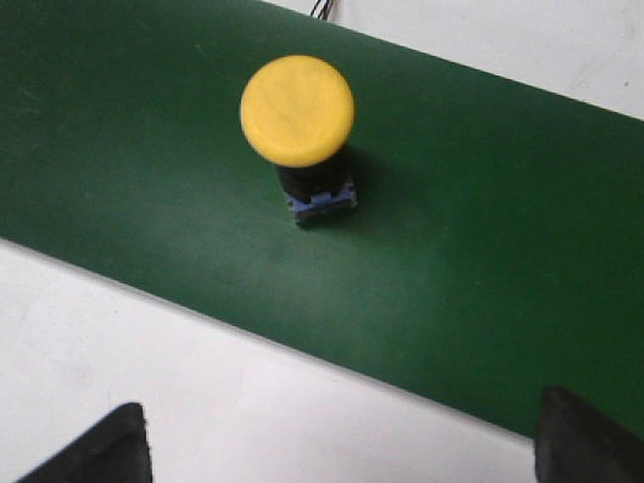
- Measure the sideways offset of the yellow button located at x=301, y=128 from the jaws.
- Left 1.5 cm.
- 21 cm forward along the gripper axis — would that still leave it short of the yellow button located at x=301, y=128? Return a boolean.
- False
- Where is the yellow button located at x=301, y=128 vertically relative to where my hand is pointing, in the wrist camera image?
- Up 4.9 cm.
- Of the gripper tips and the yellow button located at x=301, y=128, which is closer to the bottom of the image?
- The gripper tips.
